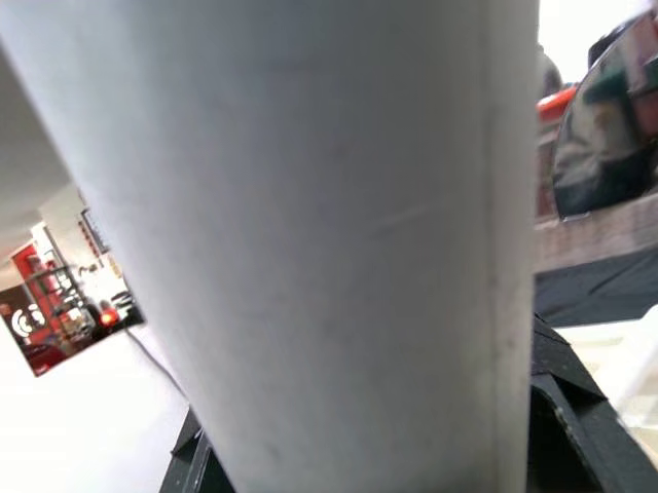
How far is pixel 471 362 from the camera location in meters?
0.063

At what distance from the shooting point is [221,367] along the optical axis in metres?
0.064

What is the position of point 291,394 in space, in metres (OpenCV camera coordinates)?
(-0.006, 0.023, 0.062)

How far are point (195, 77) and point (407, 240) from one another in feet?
0.109

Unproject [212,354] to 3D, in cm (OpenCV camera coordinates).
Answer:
(-1.8, 1.7, 6.4)

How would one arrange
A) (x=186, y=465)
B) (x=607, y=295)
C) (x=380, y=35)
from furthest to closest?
1. (x=607, y=295)
2. (x=186, y=465)
3. (x=380, y=35)

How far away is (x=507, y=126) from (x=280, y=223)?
0.108 ft

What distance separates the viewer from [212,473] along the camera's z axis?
2.80 inches

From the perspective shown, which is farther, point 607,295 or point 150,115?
point 607,295

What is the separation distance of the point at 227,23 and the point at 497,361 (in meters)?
0.061

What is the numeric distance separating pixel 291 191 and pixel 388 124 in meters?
0.014

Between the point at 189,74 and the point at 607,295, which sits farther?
the point at 607,295

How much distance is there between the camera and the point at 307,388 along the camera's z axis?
6.1cm

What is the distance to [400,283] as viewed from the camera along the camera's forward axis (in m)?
0.056

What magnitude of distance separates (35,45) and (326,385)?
61mm

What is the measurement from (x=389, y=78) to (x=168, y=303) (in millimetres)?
45

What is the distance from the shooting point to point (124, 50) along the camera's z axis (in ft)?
0.169

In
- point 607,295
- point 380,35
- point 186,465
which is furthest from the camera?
point 607,295

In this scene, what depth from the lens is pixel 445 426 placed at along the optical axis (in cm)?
6.6

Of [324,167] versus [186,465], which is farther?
[186,465]

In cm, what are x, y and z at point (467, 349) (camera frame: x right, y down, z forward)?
(2.0, 1.6, 6.2)

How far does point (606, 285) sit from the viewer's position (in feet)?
2.076

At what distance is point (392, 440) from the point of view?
2.54 inches
